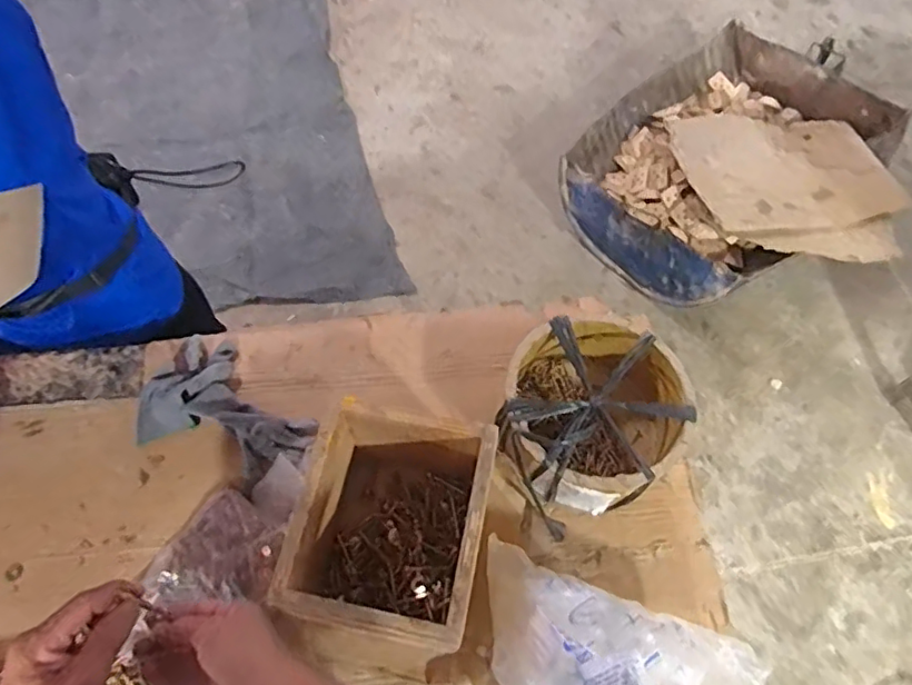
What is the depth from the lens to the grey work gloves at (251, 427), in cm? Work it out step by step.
Edge pixels: (175, 354), (299, 466)
Real span parallel to the image plane ≈ 21.1 cm
Span in the image = √((299 - 175)² + (466 - 354)²) = 167 px
Focal length ≈ 640 px
Depth = focal length × real span / span in the image = 640 × 21.1 / 167 = 80.9 cm
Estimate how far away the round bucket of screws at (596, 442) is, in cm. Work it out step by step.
Edge pixels: (515, 488), (679, 362)
Real span parallel to the image plane ≈ 25.1 cm
Span in the image = √((679 - 515)² + (488 - 362)²) = 207 px
Depth = focal length × real span / span in the image = 640 × 25.1 / 207 = 77.6 cm
